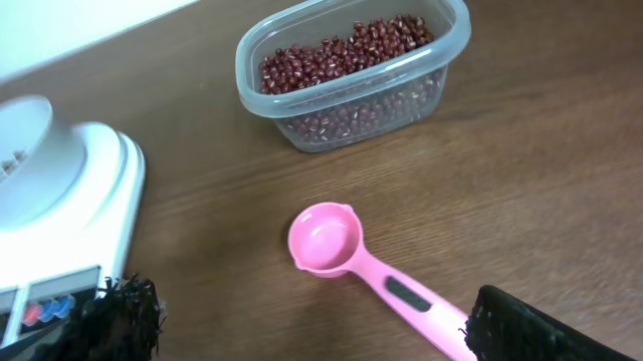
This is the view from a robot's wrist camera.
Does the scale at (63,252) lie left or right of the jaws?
Left.

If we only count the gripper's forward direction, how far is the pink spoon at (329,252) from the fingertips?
Around 10.2cm.

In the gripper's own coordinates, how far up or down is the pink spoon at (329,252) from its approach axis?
Down by 6.0cm.

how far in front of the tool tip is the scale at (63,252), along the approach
Around 13.5cm.

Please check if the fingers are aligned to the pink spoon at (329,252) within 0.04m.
Nope.

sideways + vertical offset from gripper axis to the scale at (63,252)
Left by 20.2cm, down by 8.7cm.

